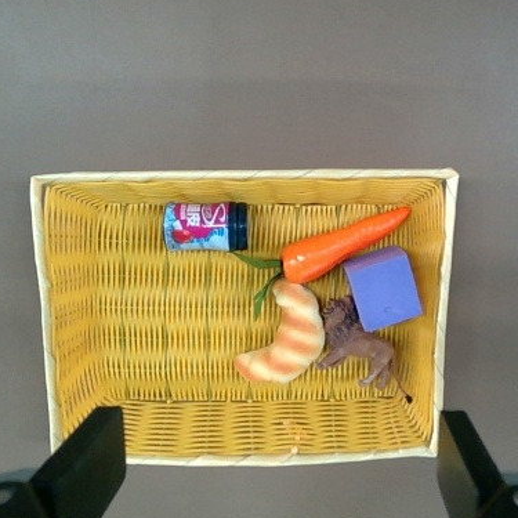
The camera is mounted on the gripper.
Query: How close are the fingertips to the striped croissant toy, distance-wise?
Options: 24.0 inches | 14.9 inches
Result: 14.9 inches
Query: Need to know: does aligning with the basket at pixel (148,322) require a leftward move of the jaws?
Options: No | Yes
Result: Yes
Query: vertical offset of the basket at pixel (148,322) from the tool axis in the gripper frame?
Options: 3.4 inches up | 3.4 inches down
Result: 3.4 inches down
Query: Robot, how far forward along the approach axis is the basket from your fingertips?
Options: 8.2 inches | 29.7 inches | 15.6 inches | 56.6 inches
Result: 15.6 inches
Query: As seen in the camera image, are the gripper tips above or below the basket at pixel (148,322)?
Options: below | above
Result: below
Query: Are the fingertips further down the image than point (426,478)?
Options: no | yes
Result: no
